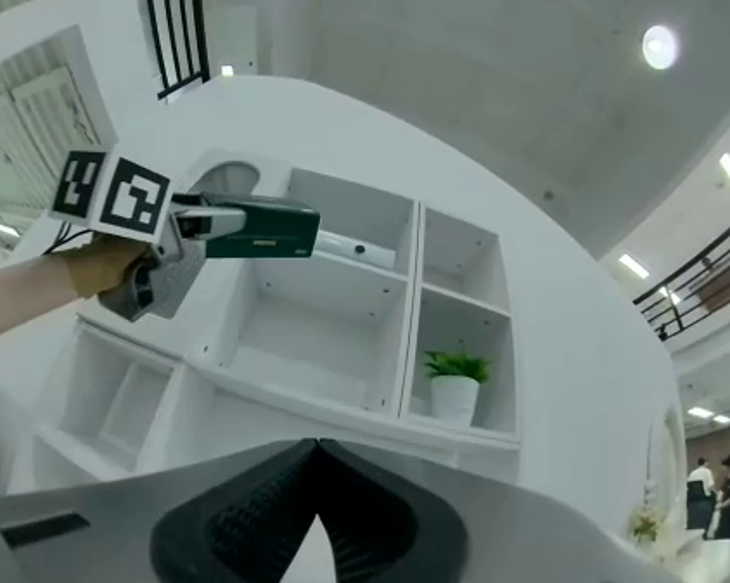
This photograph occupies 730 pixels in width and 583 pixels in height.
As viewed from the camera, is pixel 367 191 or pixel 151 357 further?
pixel 367 191

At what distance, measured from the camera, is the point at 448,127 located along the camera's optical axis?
3225mm

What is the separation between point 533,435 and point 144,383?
115.9cm

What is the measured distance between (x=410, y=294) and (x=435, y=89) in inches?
138.02

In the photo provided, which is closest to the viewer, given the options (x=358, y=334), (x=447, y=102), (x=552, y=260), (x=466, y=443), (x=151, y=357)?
(x=151, y=357)

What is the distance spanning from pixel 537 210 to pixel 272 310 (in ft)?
5.629

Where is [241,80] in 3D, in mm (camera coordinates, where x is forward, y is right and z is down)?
(1799, -992, -1873)

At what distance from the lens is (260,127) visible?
1.306 metres

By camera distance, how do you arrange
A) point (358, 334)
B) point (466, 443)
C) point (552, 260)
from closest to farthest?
point (466, 443) → point (358, 334) → point (552, 260)

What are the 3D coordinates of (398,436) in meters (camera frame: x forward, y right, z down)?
(0.545, 0.084, 0.327)

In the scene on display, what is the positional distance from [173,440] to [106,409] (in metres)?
0.296

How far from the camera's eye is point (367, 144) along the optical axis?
1.416 meters

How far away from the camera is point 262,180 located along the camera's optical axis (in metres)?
0.662

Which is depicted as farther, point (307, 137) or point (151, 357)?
point (307, 137)

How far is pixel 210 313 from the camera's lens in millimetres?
448

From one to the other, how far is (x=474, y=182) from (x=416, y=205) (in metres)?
0.956

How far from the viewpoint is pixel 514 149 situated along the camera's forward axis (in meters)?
3.234

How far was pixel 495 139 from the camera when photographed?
126.15 inches

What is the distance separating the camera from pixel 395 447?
0.608m

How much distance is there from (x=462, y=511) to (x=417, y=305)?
0.529 m

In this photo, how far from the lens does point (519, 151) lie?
3236mm

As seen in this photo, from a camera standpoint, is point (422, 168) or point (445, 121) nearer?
point (422, 168)

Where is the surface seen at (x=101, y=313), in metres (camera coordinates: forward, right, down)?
(0.365, -0.523, 0.033)
